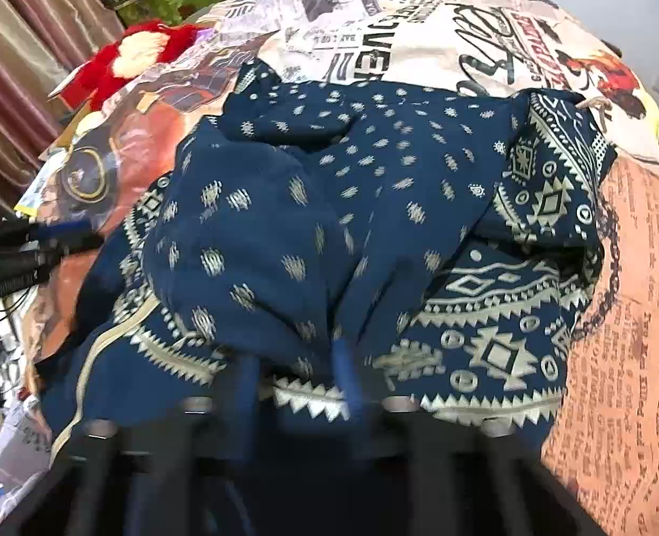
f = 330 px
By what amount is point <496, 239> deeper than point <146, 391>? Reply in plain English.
Just about 63 mm.
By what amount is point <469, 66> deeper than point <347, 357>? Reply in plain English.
Just about 179 mm.
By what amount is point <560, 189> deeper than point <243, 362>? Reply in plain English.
Just about 55 mm.
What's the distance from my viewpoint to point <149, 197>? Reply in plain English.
Depth: 332 mm.
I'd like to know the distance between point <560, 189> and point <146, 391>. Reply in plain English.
Around 259 mm, point to point.
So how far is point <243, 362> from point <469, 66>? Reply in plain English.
Around 364 mm, point to point.
